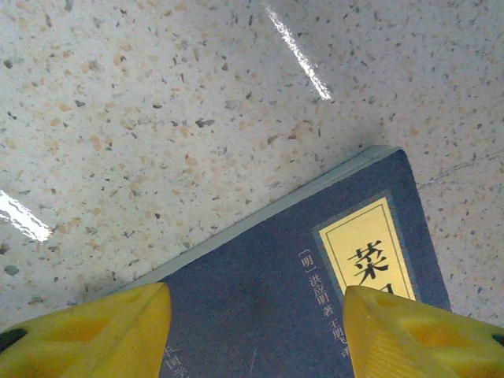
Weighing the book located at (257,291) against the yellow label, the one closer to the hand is the book.
